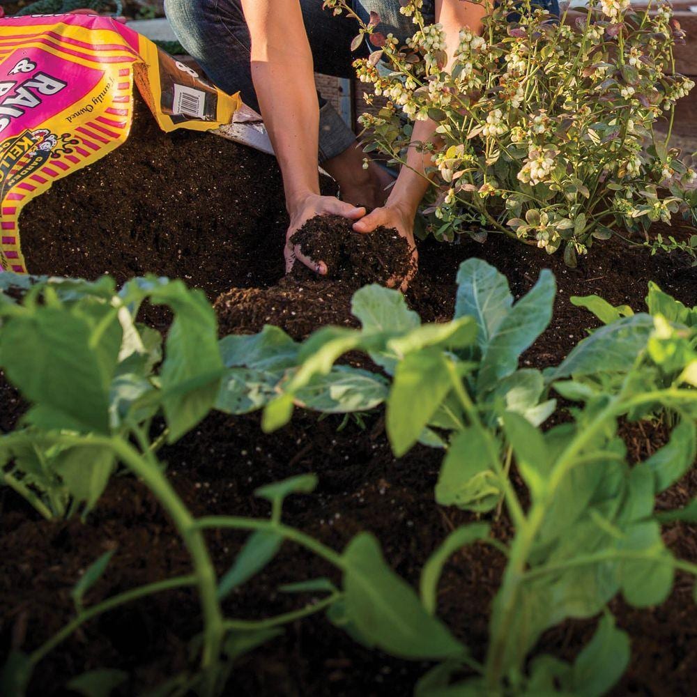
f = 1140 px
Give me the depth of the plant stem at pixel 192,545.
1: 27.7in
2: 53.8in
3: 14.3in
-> 1
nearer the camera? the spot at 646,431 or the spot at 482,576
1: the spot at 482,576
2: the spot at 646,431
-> 1
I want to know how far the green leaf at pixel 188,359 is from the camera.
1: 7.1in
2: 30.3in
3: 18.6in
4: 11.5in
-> 2
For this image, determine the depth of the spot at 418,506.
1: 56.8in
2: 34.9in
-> 2
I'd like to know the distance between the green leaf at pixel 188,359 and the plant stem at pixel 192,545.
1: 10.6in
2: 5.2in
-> 2
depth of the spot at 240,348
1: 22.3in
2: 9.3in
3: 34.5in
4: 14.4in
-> 3
